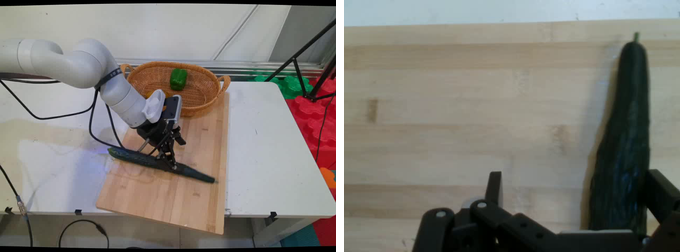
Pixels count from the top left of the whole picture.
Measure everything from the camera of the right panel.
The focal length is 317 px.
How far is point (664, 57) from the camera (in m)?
0.253
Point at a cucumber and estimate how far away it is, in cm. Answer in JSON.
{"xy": [624, 158], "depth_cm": 19.9}
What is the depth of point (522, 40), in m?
0.268
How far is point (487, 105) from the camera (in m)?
0.252
